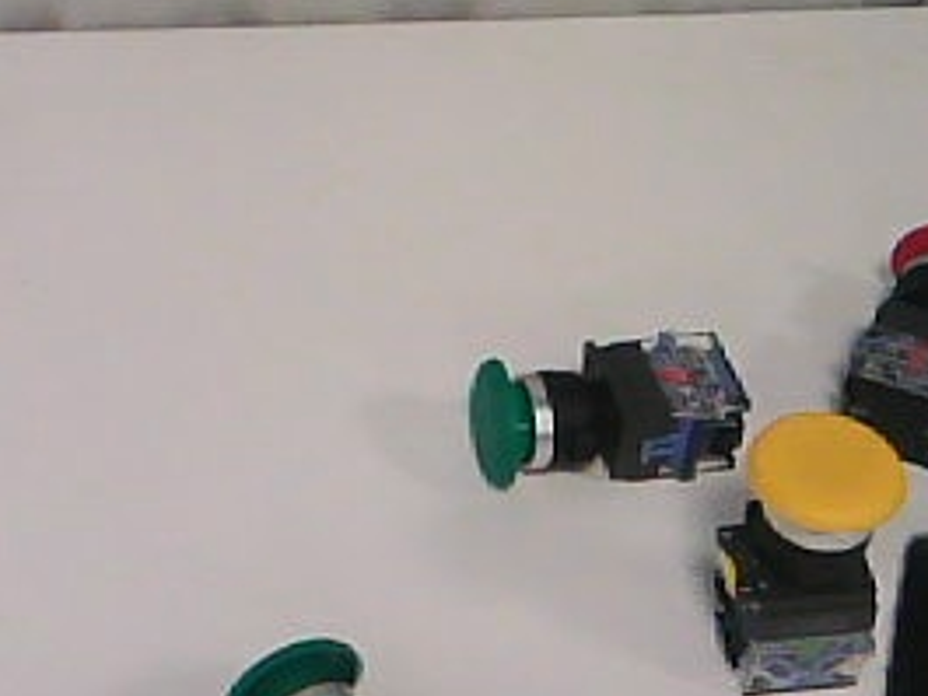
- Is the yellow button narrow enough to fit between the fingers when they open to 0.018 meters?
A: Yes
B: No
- B
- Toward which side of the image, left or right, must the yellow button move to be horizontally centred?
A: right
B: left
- B
